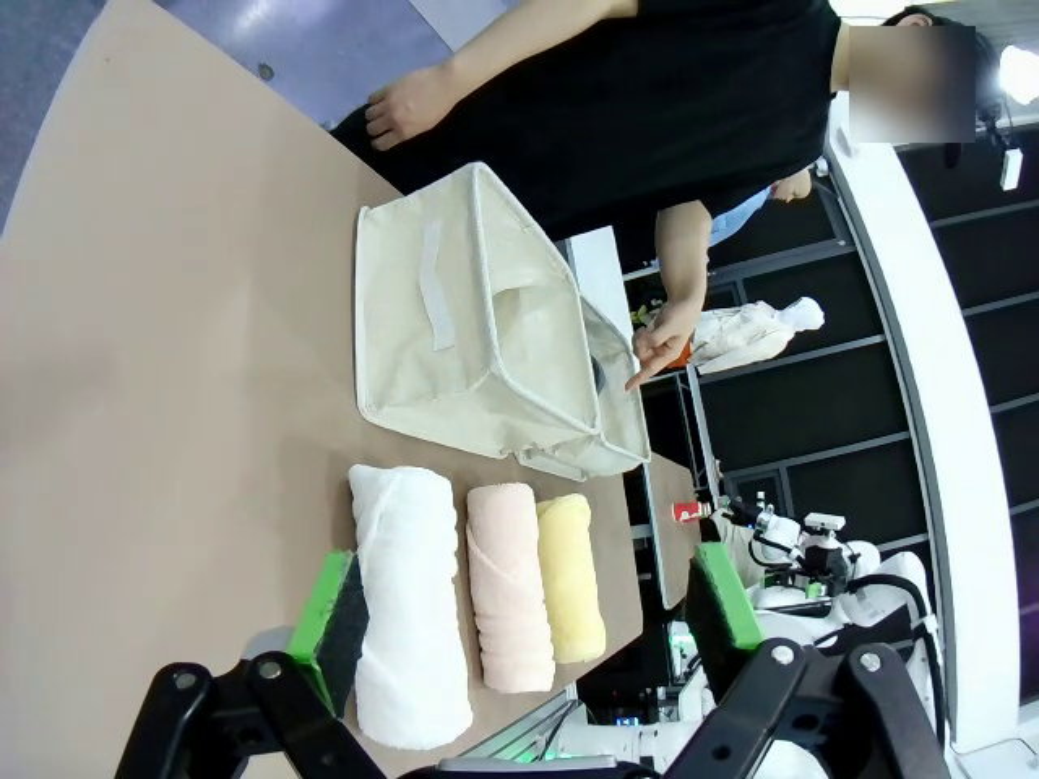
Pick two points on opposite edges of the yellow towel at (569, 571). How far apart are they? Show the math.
Physical size: about 20.6 cm
Edges: (560, 498), (580, 661)
Apparent size = sqrt((580 - 560)^2 + (661 - 498)^2) = 164 px
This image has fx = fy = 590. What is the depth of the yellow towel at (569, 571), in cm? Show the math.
Depth = focal length * physical size / apparent size = 590 * 20.6 / 164 = 74.1 cm
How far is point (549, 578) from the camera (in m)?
0.698
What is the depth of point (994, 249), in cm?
316.8
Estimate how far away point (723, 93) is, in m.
0.658
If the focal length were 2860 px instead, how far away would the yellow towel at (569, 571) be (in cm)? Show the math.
Depth = focal length * physical size / apparent size = 2860 * 20.6 / 164 = 359.2 cm
